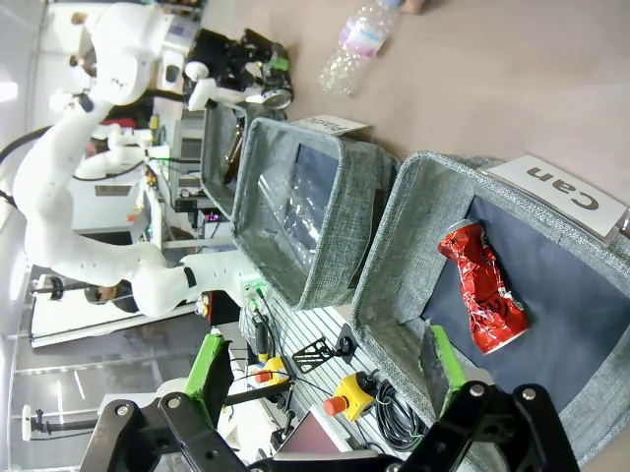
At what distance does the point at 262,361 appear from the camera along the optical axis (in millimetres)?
1113

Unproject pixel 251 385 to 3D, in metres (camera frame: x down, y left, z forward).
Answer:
(0.446, 0.199, 1.039)

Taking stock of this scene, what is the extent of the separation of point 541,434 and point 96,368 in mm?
3953

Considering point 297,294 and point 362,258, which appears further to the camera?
point 297,294

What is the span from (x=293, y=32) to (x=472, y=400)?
2.282 feet

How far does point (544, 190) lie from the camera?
232mm

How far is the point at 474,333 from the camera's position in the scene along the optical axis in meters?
0.30

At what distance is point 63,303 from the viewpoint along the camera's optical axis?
317.4 cm

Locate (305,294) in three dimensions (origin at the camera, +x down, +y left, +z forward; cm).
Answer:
(6.2, 1.2, 42.2)

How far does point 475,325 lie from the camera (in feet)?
0.98

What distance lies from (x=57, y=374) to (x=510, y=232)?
154.58 inches

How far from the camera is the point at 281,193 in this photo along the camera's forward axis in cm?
64.9

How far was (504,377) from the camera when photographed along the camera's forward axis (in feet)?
1.04

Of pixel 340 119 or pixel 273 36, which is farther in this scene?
pixel 273 36

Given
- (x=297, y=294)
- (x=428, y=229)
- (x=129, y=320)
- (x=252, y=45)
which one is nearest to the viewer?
(x=428, y=229)

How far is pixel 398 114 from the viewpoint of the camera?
1.397 ft

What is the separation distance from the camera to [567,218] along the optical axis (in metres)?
0.20

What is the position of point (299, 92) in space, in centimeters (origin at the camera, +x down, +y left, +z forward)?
(-27.1, 2.9, 61.3)

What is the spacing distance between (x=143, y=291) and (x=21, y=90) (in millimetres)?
4655

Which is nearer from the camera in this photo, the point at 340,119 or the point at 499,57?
the point at 499,57

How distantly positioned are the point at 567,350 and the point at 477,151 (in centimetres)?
21.7

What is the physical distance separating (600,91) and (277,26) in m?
0.65

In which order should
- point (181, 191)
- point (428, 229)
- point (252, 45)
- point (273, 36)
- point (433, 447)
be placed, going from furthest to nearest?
point (181, 191)
point (273, 36)
point (252, 45)
point (428, 229)
point (433, 447)
